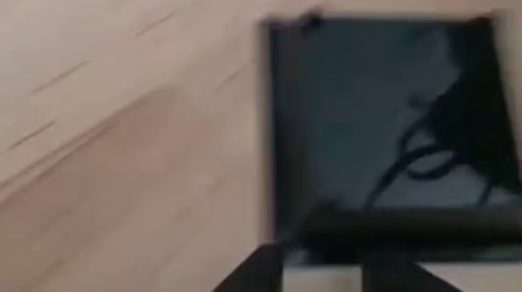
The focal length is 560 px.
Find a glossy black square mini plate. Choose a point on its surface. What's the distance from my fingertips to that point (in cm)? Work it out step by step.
Where the fingertips would meet: pixel (325, 274), depth ~ 11.0 cm
Glossy black square mini plate: pixel (398, 178), depth ~ 12.4 cm
Ahead = object depth - fingertip depth = 12.4 - 11.0 = 1.4 cm
Right of the fingertips ~ 1.7 cm
Down from the fingertips ~ -1.9 cm
Distance = sqrt(ahead**2 + right**2 + down**2) = sqrt(1.4**2 + 1.7**2 + (-1.9)**2) = 2.9 cm
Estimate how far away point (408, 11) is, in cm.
14.3
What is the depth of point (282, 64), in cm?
13.3
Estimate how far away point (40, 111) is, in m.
0.126
